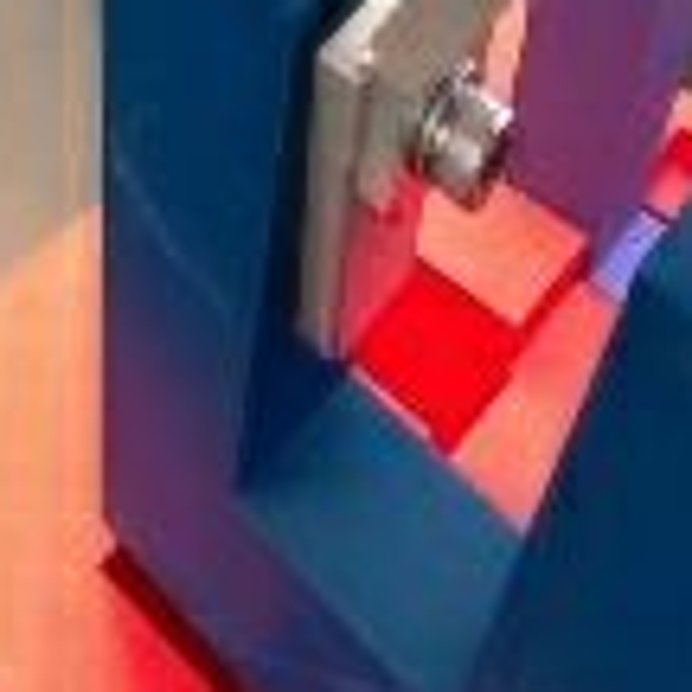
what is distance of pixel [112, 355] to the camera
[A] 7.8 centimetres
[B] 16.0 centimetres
B
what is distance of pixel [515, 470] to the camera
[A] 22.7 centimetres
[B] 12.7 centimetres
A
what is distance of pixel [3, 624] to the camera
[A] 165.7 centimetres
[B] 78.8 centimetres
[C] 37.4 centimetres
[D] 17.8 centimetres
D
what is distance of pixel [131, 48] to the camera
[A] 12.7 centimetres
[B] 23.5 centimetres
A
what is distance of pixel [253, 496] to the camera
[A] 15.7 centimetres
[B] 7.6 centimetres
A
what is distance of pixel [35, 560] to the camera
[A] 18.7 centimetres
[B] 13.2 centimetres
A
